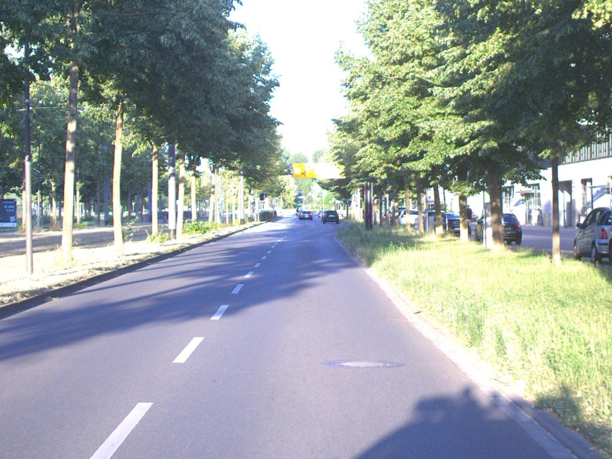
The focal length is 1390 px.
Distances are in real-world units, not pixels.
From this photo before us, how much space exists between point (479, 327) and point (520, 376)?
13.9ft

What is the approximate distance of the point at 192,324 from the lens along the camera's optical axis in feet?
62.2

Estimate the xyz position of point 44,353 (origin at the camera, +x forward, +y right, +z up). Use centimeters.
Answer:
(1508, -284, -133)

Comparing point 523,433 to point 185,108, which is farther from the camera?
point 185,108

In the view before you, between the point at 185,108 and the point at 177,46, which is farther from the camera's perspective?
the point at 185,108

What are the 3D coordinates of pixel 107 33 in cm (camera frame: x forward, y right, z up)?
(3342, -478, 467)

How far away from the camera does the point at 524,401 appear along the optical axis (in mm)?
11365

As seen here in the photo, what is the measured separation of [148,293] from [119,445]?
54.7 feet

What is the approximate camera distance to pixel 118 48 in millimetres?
34419

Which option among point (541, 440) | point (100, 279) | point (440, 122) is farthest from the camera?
point (440, 122)

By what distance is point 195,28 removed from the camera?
33.0m

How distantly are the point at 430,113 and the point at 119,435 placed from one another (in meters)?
32.2

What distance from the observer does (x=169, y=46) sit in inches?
1388

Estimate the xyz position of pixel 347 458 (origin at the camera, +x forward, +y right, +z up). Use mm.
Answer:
(8572, 256, -1404)

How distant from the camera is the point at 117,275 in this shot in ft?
99.9

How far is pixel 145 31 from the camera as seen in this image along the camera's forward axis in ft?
113

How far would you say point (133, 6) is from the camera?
35762 mm

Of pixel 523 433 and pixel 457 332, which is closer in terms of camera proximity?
pixel 523 433

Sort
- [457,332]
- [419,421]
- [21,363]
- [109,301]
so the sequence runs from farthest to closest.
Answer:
[109,301], [457,332], [21,363], [419,421]

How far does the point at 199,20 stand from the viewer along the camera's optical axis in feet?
108

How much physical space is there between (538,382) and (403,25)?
107ft

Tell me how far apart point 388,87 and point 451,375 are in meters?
30.9

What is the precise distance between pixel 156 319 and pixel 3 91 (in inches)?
240
